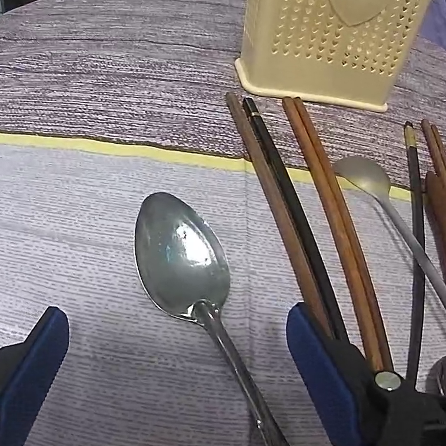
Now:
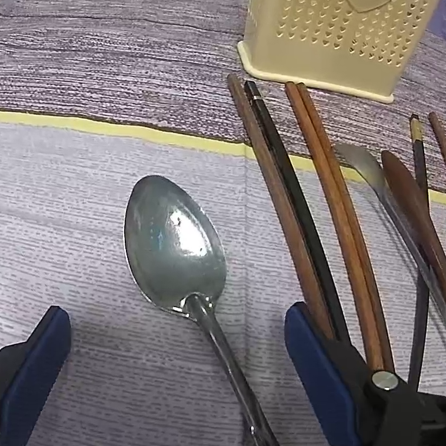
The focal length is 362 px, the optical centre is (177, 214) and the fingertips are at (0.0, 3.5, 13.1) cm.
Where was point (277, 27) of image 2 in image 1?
[272, 44]
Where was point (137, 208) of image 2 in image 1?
[146, 223]
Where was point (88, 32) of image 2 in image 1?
[91, 55]
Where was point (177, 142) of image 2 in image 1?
[180, 160]
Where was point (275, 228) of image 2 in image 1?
[275, 238]
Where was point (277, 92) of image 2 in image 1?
[274, 107]
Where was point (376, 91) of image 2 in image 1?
[370, 101]
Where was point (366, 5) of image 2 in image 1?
[356, 18]
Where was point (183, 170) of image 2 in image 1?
[187, 186]
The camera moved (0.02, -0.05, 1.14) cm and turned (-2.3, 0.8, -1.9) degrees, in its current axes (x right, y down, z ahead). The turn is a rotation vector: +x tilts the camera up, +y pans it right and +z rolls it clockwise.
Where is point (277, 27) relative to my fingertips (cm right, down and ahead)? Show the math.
In image 1: (272, 44)
Lens distortion: too large to triangulate
Depth ≈ 21.6 cm
Right of the camera ≈ 6.8 cm
Down from the camera ≈ -12.7 cm
From the fingertips = (right, down, depth) - fingertips = (6.8, -12.7, 21.6) - (0.0, 3.5, 13.1) = (6.8, -16.2, 8.5) cm
Between the fingers? no
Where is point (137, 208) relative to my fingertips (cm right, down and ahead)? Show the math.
In image 1: (146, 223)
Lens distortion: small
Without the rotation = (146, 223) rotated by (2.3, -0.8, 1.9) degrees = (141, 207)
Parallax in x = 141 - 137 = 4 px, too small to triangulate
Depth ≈ 13.7 cm
Right of the camera = (x - centre x) · depth / focal length = (137 - 177) · 13.7 / 362 = -1.5 cm
Down from the camera = (y - centre y) · depth / focal length = (208 - 214) · 13.7 / 362 = -0.2 cm
From the fingertips = (right, down, depth) - fingertips = (-1.5, -0.2, 13.7) - (0.0, 3.5, 13.1) = (-1.5, -3.7, 0.6) cm
Between the fingers? no
